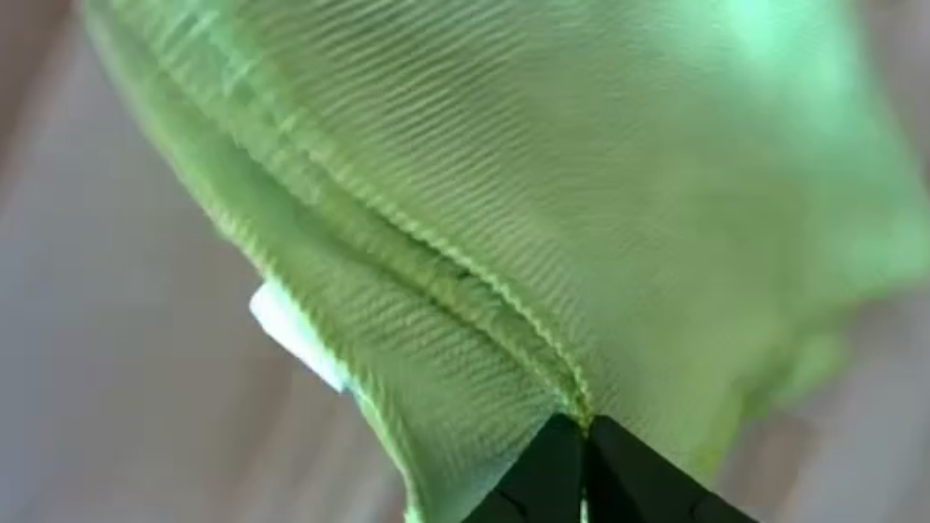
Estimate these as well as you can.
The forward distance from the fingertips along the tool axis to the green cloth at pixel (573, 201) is 4.4 cm.
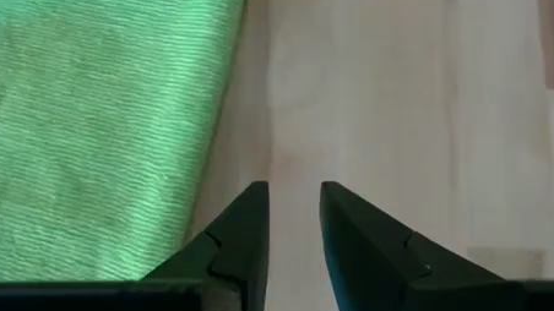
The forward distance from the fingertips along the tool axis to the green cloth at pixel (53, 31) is 9.5 cm.
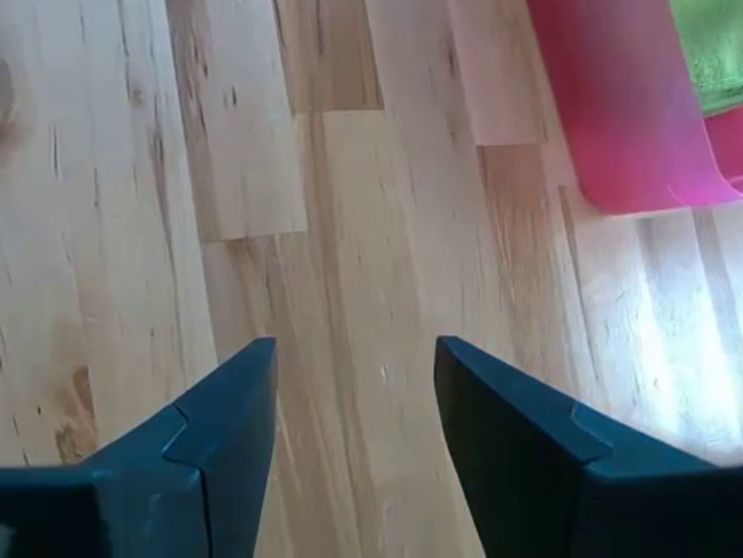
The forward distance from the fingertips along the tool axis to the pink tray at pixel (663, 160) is 13.7 cm.
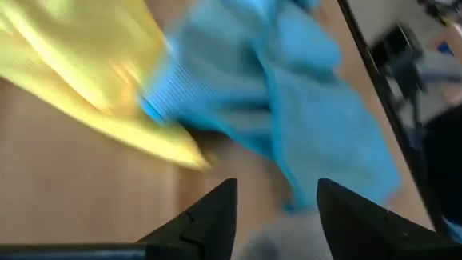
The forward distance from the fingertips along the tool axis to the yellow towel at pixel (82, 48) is 6.3 cm.
